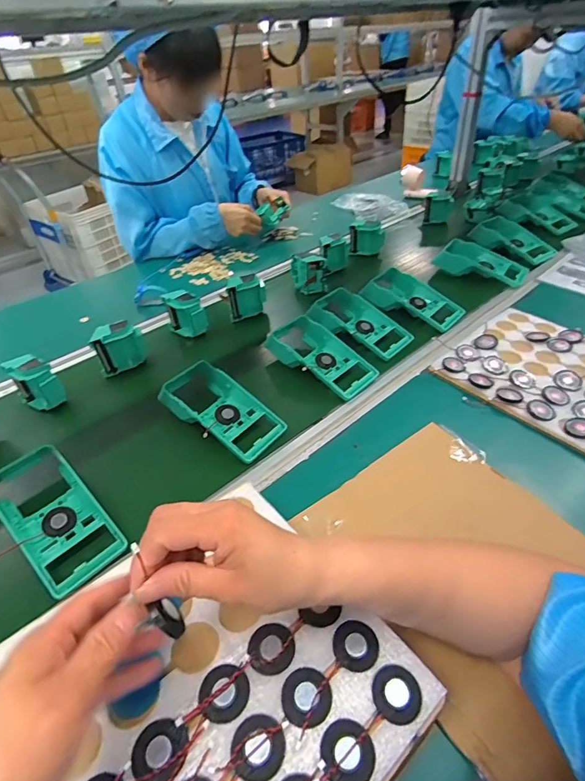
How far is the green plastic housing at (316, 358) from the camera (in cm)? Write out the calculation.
Endpoints: (277, 328), (366, 388)
Physical size ≈ 17.2 cm
Size in the image = √((366 - 277)² + (388 - 328)²) = 107 px
Focal length ≈ 420 px
Distance from the camera = focal length × physical size / size in the image = 420 × 17.2 / 107 = 67.5 cm
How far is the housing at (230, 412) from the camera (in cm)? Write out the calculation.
Endpoints: (176, 376), (267, 450)
Physical size ≈ 16.4 cm
Size in the image = √((267 - 176)² + (450 - 376)²) = 117 px
Distance from the camera = focal length × physical size / size in the image = 420 × 16.4 / 117 = 58.9 cm
